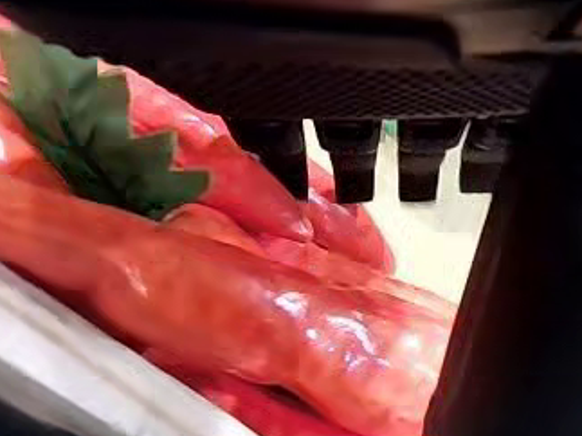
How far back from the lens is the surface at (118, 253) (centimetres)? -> 11.9 centimetres
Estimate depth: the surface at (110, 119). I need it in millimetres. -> 130 millimetres
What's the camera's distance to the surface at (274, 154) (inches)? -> 5.6 inches
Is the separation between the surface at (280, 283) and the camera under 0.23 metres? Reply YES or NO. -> YES
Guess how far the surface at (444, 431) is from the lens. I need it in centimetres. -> 7.1 centimetres
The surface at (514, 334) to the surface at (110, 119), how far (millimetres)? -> 102 millimetres
